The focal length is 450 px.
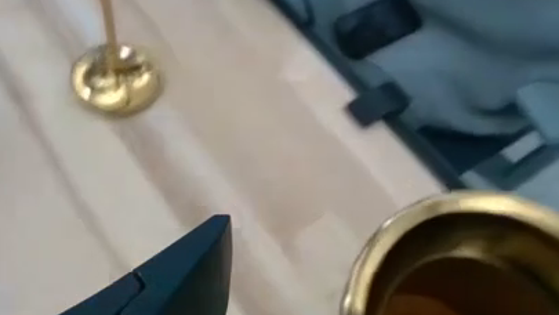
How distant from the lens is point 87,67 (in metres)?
0.333

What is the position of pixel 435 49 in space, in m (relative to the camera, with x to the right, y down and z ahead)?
(0.248, -0.172, 0.707)

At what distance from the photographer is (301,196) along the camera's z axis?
32.3 cm

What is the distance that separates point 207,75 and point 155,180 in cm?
10.2

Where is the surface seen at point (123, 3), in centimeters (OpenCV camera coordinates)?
(-13.4, -13.2, 37.9)

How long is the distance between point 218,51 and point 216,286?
12.19 inches

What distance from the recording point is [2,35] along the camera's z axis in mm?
337

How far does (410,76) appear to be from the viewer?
2.308 feet

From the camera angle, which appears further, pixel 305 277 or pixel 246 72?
pixel 246 72

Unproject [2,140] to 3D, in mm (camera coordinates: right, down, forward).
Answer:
(-186, -12, 297)

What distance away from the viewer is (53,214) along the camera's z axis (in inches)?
11.04

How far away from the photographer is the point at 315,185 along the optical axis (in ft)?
1.083

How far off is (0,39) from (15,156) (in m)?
0.106

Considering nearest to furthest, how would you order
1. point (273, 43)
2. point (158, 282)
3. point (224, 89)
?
point (158, 282), point (224, 89), point (273, 43)

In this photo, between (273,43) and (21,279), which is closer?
(21,279)

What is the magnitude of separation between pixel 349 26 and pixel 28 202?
21.85 inches

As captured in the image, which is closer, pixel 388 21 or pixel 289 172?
pixel 289 172

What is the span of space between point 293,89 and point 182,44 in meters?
0.099

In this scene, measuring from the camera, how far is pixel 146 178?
0.305 metres

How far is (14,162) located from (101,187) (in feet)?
0.192

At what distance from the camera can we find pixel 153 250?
0.926 feet

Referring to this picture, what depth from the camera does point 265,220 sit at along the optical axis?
308 mm

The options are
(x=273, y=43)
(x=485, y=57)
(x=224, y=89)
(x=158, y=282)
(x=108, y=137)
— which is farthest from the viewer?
(x=485, y=57)
